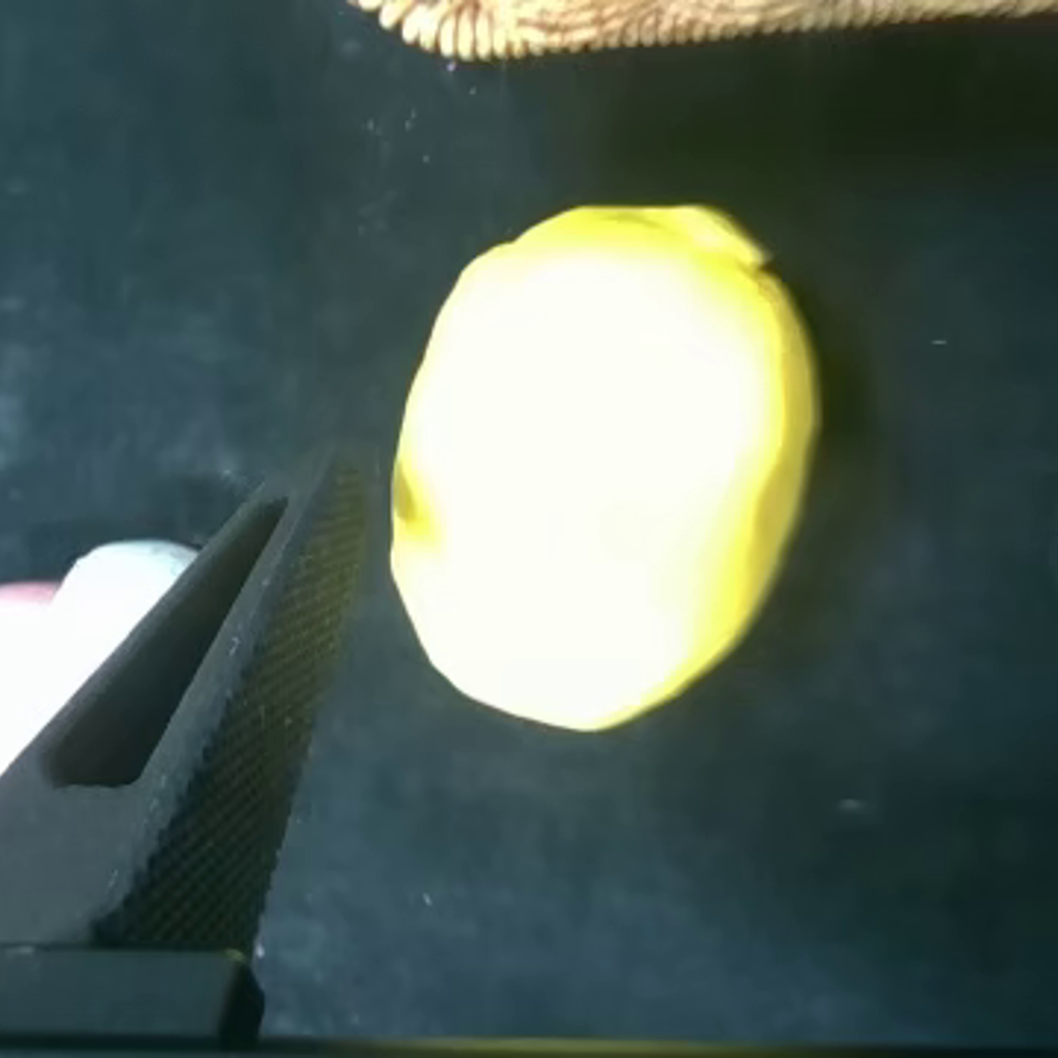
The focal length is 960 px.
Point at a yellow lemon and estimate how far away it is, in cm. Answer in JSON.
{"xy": [612, 407], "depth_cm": 11.9}
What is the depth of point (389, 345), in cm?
17.1
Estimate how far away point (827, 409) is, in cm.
16.7
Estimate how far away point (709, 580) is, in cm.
12.6
